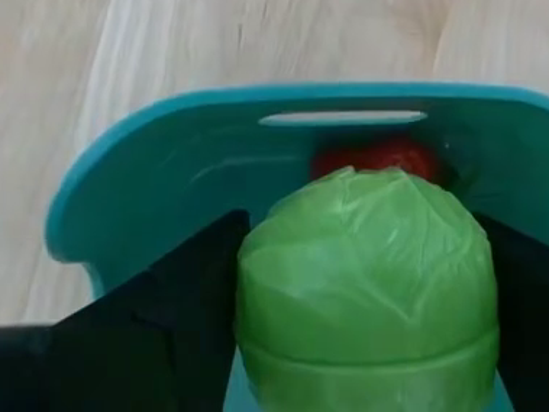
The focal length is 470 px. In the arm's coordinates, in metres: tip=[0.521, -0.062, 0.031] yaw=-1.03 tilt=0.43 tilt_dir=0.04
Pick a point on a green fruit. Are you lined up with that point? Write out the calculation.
Green fruit: pixel (365, 285)
Going straight down, the gripper lands at: (363, 237)
Error right in the picture ≈ -0.011 m
Error up in the picture ≈ -0.001 m
Picture right, in the arm's axes = (cos(yaw), sin(yaw)) = (cos(-1.03), sin(-1.03)) = (0.515, -0.857)
Picture up, in the arm's axes = (-sin(yaw), cos(yaw)) = (0.857, 0.515)
Move = error right * picture right + error up * picture up = -0.011 * (0.515, -0.857) + (-0.001) * (0.857, 0.515) = (-0.007, 0.009) m
Target = tip + move = (0.521, -0.062) + (-0.007, 0.009) = (0.514, -0.053) m
Distance to move = sqrt((-0.007)^2 + 0.009^2) = 0.011 m
Lined up (within 0.02 m)? 0.011 < 0.02, so yes
